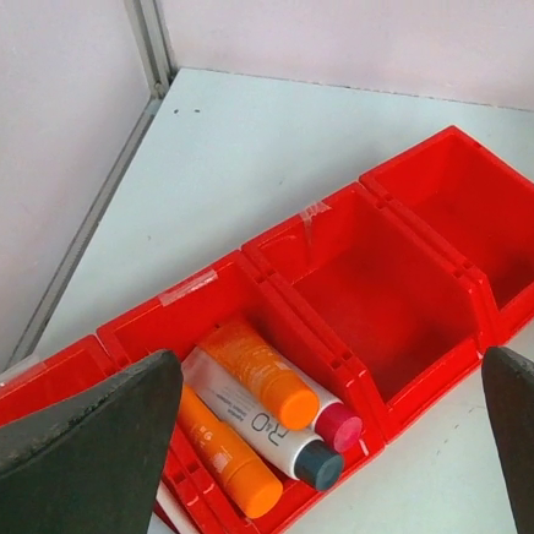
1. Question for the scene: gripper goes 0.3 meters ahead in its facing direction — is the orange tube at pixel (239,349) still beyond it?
No.
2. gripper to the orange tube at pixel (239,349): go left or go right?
left
